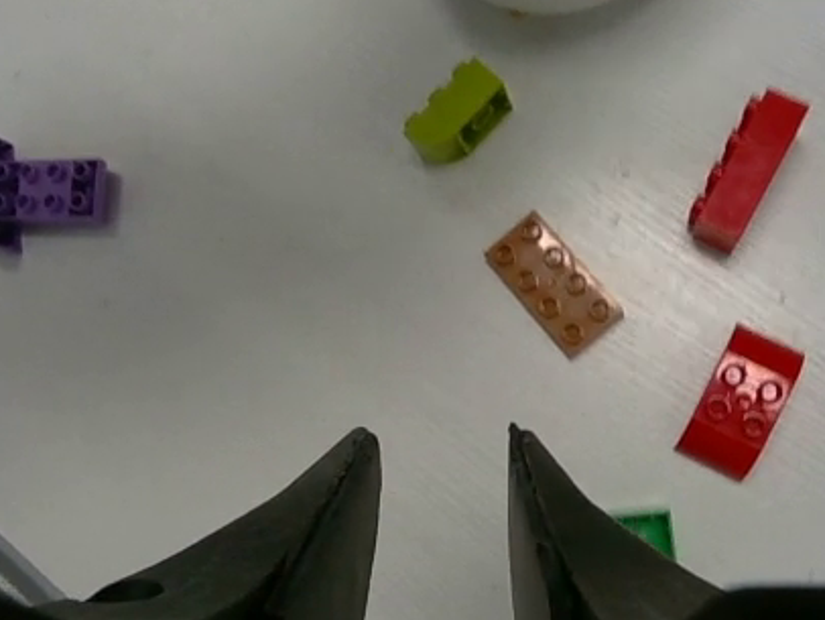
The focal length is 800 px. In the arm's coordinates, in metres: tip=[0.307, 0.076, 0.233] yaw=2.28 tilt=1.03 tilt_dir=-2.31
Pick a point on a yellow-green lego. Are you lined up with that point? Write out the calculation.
Yellow-green lego: pixel (460, 114)
Spot straight below the gripper: (553, 458)
Gap right in the image ≈ -0.038 m
Gap up in the image ≈ 0.151 m
Image right, in the arm's axes = (cos(yaw), sin(yaw)) = (cos(2.28), sin(2.28)) = (-0.651, 0.759)
Image up, in the arm's axes = (-sin(yaw), cos(yaw)) = (-0.759, -0.651)
Move = gap right × image right + gap up × image up = -0.038 × (-0.651, 0.759) + 0.151 × (-0.759, -0.651) = (-0.090, -0.127) m
New position = tip + move = (0.307, 0.076) + (-0.090, -0.127) = (0.217, -0.051) m
Length of the move = √((-0.090)² + (-0.127)²) = 0.156 m
Lined up (within 0.02 m)? 0.156 ≥ 0.02, so no
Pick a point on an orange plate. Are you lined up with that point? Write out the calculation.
Orange plate: pixel (537, 265)
Spot straight below the gripper: (553, 458)
Gap right in the image ≈ -0.006 m
Gap up in the image ≈ 0.088 m
Image right, in the arm's axes = (cos(yaw), sin(yaw)) = (cos(2.28), sin(2.28)) = (-0.651, 0.759)
Image up, in the arm's axes = (-sin(yaw), cos(yaw)) = (-0.759, -0.651)
Move = gap right × image right + gap up × image up = -0.006 × (-0.651, 0.759) + 0.088 × (-0.759, -0.651) = (-0.063, -0.062) m
New position = tip + move = (0.307, 0.076) + (-0.063, -0.062) = (0.244, 0.014) m
Length of the move = √((-0.063)² + (-0.062)²) = 0.088 m
Lined up (within 0.02 m)? 0.088 ≥ 0.02, so no
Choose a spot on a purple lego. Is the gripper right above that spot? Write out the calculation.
Purple lego: pixel (35, 194)
Spot straight below the gripper: (553, 458)
Gap right in the image ≈ -0.268 m
Gap up in the image ≈ 0.133 m
Image right, in the arm's axes = (cos(yaw), sin(yaw)) = (cos(2.28), sin(2.28)) = (-0.651, 0.759)
Image up, in the arm's axes = (-sin(yaw), cos(yaw)) = (-0.759, -0.651)
Move = gap right × image right + gap up × image up = -0.268 × (-0.651, 0.759) + 0.133 × (-0.759, -0.651) = (0.074, -0.290) m
New position = tip + move = (0.307, 0.076) + (0.074, -0.290) = (0.381, -0.214) m
Length of the move = √(0.074² + (-0.290)²) = 0.299 m
Lined up (within 0.02 m)? 0.299 ≥ 0.02, so no
